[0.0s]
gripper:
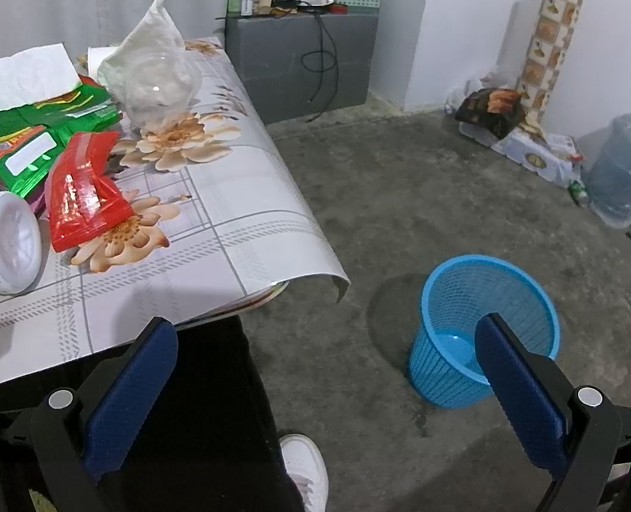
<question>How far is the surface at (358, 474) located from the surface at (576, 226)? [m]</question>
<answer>1.050 m</answer>
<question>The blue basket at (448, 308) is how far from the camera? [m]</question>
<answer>0.669 m</answer>
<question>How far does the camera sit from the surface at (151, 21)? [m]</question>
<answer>0.252 m</answer>
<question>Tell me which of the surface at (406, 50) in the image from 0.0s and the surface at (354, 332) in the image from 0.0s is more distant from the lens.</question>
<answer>the surface at (406, 50) in the image from 0.0s</answer>
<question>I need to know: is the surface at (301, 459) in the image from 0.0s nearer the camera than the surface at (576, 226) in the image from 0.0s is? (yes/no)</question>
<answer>yes</answer>
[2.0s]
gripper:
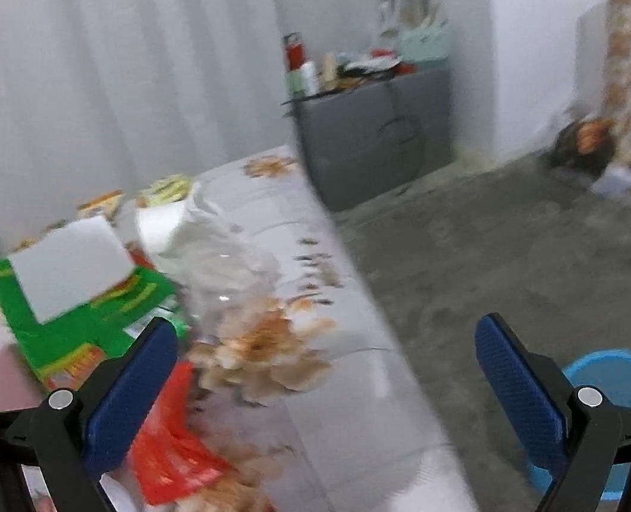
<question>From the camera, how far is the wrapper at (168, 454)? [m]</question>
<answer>0.199 m</answer>
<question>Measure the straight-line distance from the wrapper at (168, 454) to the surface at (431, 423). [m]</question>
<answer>0.185 m</answer>
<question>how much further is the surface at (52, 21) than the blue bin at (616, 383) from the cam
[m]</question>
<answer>0.267 m</answer>
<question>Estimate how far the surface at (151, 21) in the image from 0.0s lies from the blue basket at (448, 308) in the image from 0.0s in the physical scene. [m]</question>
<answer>0.660 m</answer>
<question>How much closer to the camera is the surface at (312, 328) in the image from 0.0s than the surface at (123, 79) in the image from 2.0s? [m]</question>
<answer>0.157 m</answer>
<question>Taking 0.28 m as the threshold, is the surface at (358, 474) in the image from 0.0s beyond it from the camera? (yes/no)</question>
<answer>yes</answer>
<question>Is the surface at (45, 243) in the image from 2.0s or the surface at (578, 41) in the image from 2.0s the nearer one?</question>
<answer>the surface at (45, 243) in the image from 2.0s</answer>
